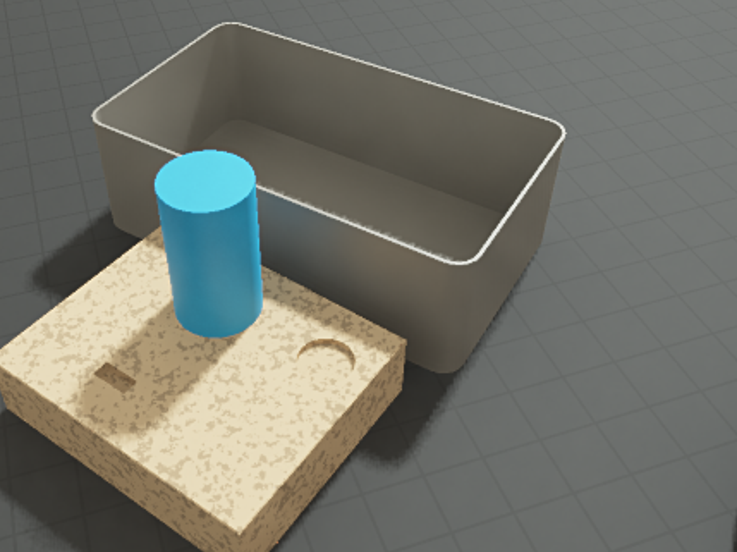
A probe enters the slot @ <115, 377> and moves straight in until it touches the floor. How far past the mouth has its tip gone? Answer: 0.5 centimetres
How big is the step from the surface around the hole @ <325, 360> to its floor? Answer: 0.3 centimetres
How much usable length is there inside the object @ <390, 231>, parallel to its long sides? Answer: 20.0 centimetres
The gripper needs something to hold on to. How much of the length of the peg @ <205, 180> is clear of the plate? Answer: 6.8 centimetres
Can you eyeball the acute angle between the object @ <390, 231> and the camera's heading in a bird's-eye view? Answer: 63 deg
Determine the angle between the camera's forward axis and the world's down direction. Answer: 46 deg
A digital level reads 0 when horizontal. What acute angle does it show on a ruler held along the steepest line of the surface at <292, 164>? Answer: 0 deg
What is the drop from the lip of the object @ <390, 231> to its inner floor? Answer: 6.5 centimetres
